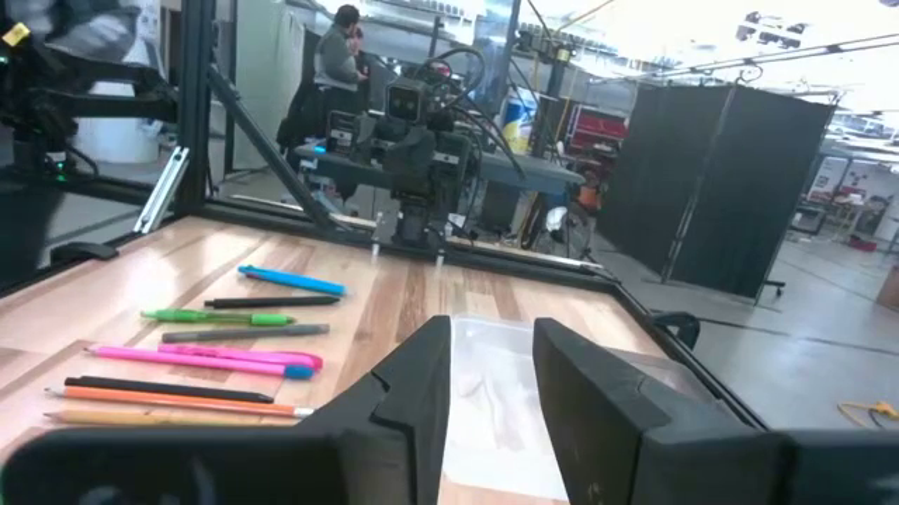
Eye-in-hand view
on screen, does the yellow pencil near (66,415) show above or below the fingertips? below
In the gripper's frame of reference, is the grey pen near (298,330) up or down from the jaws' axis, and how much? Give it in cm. 18.1cm down
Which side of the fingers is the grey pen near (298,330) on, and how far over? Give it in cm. 16.8cm to the left
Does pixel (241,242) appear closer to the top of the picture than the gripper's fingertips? yes
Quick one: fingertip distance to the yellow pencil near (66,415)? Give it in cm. ~35.0cm
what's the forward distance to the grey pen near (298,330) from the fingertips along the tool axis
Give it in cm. ~31.4cm
